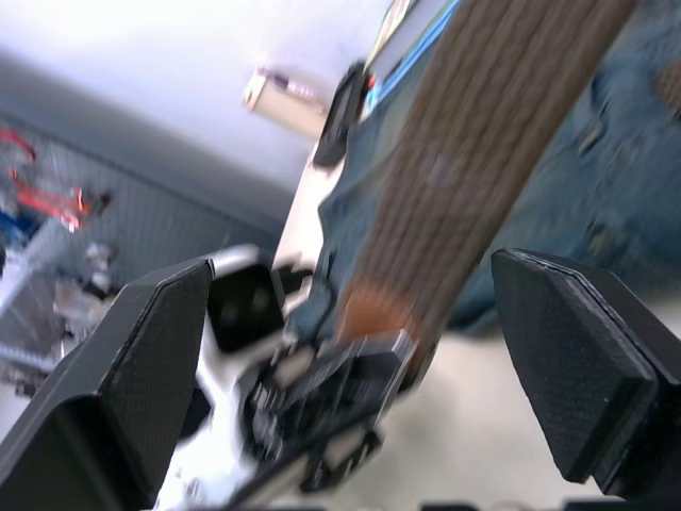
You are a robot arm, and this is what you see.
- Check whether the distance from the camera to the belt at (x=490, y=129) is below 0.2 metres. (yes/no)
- Yes
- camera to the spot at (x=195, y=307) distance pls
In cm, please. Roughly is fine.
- 9 centimetres
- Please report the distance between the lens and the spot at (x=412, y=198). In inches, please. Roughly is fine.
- 5 inches
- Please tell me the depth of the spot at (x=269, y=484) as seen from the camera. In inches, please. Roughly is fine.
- 6 inches
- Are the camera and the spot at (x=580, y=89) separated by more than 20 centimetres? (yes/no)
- No
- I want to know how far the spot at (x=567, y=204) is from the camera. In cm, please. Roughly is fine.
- 20 centimetres
